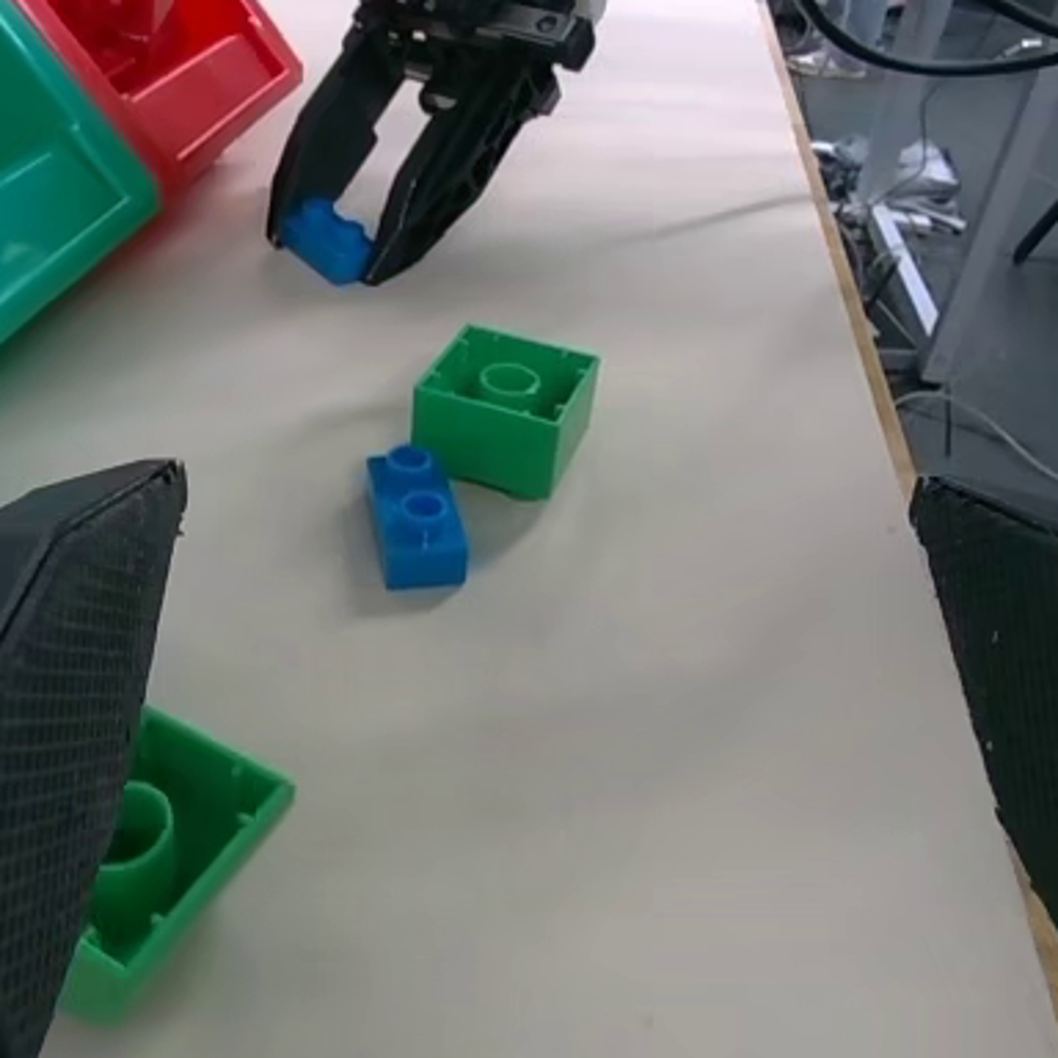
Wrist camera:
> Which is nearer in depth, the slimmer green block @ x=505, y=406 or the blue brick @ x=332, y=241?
slimmer green block
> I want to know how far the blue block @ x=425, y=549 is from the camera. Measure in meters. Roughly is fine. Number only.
0.21
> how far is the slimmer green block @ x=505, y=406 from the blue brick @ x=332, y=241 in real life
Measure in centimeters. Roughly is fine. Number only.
11
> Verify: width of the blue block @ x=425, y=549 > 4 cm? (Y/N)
N.
